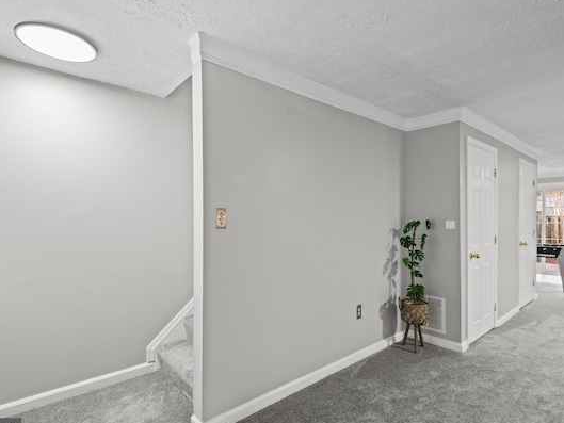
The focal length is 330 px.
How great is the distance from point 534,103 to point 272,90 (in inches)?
99.4

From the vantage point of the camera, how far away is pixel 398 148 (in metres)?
3.52

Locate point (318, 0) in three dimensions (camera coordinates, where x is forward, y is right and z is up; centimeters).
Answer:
(166, 18, 106)

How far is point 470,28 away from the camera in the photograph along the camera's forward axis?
185 centimetres

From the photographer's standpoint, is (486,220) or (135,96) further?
(486,220)

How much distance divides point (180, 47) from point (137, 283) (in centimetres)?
186

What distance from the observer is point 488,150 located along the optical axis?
3.68 meters

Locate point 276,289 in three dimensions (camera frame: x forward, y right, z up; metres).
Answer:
(2.40, -0.04, -0.57)

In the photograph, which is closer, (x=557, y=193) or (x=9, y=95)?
(x=9, y=95)

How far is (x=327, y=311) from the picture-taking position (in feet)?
9.01

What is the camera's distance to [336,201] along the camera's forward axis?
112 inches

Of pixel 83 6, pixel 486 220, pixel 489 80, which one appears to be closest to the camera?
pixel 83 6

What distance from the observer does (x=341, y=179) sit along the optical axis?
2.89m

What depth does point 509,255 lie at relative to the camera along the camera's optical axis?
4203 millimetres

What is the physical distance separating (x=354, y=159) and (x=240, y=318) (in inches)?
68.5

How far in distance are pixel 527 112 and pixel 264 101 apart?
2764 millimetres

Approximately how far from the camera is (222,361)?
6.84ft

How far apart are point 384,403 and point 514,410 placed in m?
0.87

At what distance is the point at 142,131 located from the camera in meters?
2.78

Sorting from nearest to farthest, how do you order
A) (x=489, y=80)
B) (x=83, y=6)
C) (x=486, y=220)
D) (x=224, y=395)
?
(x=83, y=6), (x=224, y=395), (x=489, y=80), (x=486, y=220)

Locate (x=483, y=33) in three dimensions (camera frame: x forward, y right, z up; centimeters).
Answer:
(190, 118, 104)

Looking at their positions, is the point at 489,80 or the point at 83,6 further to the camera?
the point at 489,80

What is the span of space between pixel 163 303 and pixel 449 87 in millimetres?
3050
